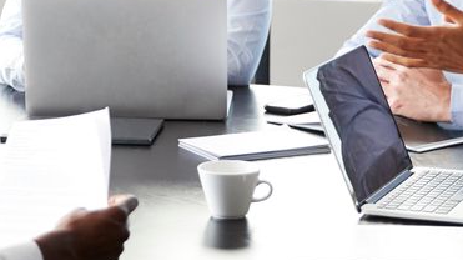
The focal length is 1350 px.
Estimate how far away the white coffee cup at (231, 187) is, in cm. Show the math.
Edges: (201, 187), (274, 187)
True span ≈ 10.0 cm
Span in the image = 274 - 201 = 73 px
Distance = focal length · true span / span in the image = 1350 · 10.0 / 73 = 184.9 cm
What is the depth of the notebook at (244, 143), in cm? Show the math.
Edges: (185, 150), (324, 137)
True span ≈ 23.6 cm
Span in the image = √((324 - 185)² + (150 - 137)²) = 140 px
Distance = focal length · true span / span in the image = 1350 · 23.6 / 140 = 227.6 cm
